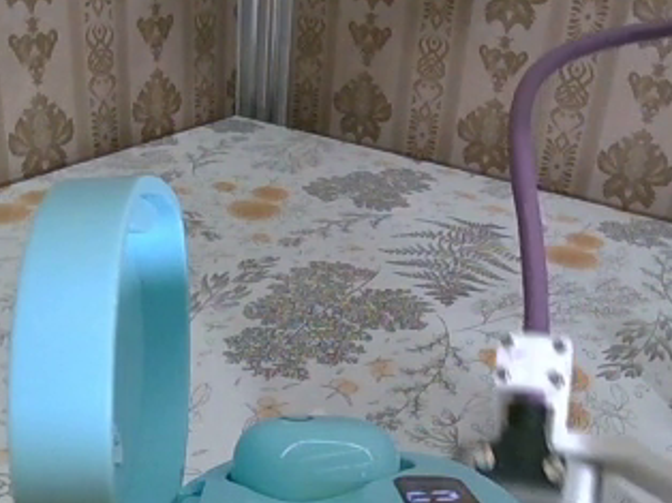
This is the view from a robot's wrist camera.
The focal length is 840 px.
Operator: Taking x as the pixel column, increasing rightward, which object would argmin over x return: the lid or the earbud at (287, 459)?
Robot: the lid
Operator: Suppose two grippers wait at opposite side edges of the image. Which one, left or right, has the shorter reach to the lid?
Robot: left
